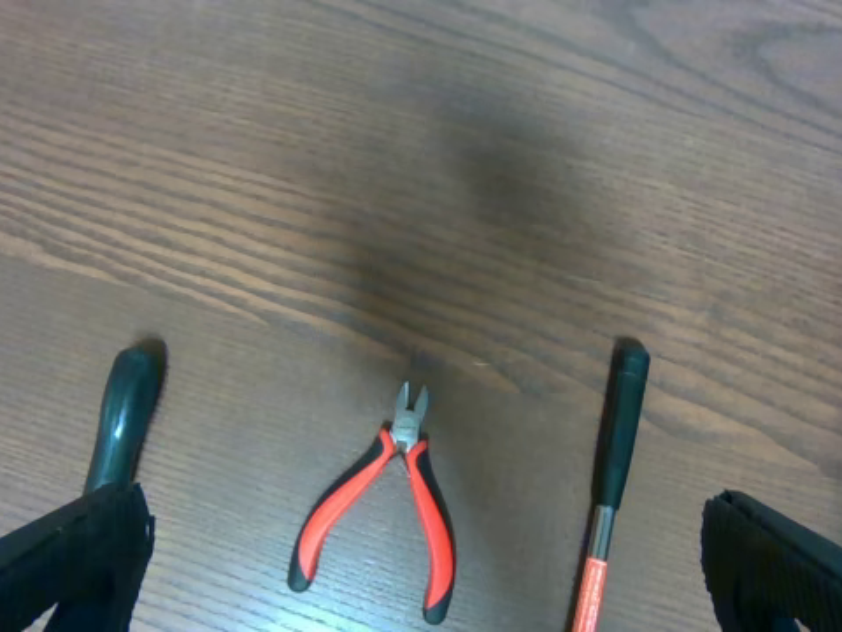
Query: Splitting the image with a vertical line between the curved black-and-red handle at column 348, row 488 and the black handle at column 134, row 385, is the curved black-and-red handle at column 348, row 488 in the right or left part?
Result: Right.
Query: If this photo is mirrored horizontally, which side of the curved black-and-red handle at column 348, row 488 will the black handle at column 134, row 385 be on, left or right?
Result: Right.
